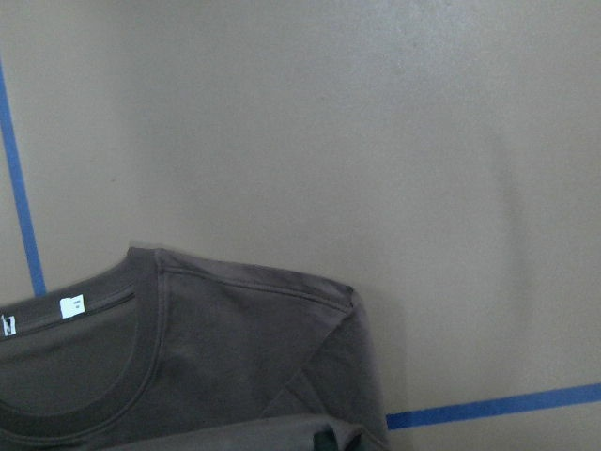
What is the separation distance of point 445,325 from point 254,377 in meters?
0.123

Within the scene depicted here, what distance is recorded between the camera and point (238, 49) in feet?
0.916

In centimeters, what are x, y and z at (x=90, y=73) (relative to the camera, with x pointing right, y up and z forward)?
(-14.5, 10.4, 29.9)

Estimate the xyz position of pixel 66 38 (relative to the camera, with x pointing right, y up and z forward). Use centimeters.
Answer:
(-16.4, 12.9, 30.1)

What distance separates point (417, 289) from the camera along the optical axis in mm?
261

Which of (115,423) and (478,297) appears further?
(115,423)

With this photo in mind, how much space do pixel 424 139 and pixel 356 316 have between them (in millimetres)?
114

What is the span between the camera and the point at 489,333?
0.832 feet

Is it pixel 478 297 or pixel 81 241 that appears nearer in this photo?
pixel 478 297

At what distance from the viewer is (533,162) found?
249 mm

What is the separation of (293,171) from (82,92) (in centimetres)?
16.0

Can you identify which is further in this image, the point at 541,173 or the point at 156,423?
the point at 156,423

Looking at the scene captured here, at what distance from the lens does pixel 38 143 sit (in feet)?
1.006

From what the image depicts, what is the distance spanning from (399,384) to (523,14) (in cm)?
22.9

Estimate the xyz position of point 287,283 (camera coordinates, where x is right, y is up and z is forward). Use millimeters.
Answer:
(-9, -37, 273)

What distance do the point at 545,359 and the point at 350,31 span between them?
8.87 inches

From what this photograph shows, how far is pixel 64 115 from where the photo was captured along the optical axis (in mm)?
303

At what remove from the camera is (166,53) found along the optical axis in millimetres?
288

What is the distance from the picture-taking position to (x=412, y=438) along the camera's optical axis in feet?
0.855

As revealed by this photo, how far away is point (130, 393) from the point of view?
0.293 metres

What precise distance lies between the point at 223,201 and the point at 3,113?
0.589ft
